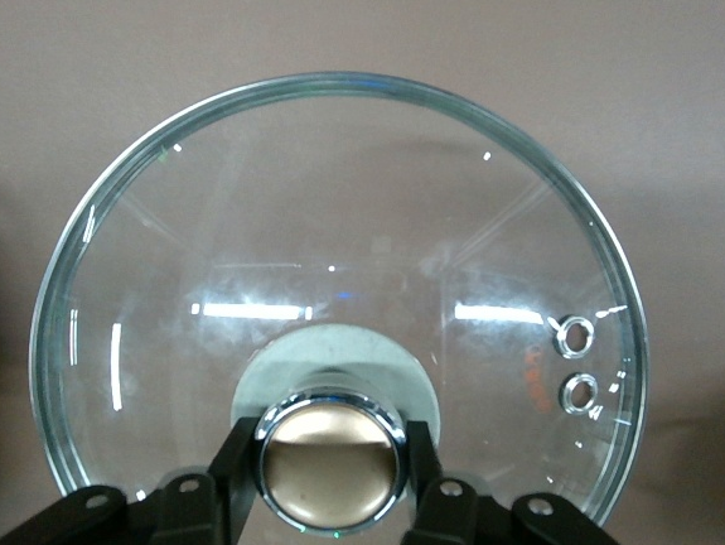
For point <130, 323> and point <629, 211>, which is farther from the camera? It's point <629, 211>.
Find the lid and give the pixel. <336, 260>
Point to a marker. This image doesn't seem to have a marker in it.
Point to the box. No box in view, so I can't say.
